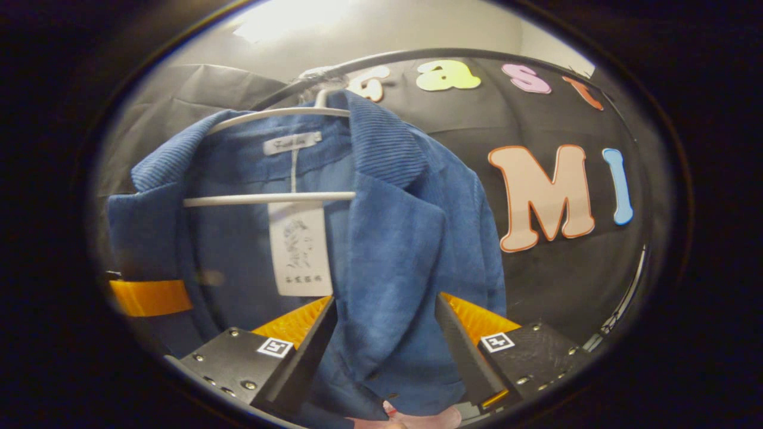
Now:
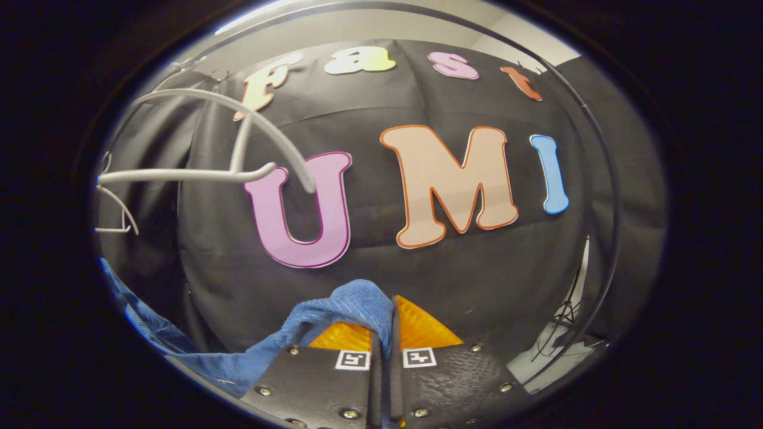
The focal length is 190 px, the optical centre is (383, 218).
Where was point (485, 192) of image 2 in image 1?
[570, 205]
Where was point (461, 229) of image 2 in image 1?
[550, 237]
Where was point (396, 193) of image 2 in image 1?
[503, 205]
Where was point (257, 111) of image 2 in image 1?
hidden
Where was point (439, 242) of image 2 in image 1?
[532, 247]
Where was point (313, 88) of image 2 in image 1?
[415, 105]
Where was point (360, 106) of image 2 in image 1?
[465, 126]
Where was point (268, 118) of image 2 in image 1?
hidden
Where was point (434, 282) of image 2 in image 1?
[524, 282]
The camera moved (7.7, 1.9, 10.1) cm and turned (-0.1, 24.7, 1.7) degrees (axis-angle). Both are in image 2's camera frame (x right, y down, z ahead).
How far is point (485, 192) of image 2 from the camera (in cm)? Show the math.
In image 1: (570, 205)
Lens distortion: too large to triangulate
Estimated depth ≈ 41.6 cm
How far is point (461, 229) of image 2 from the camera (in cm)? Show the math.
In image 1: (550, 237)
Lens distortion: too large to triangulate
Estimated depth ≈ 42.1 cm
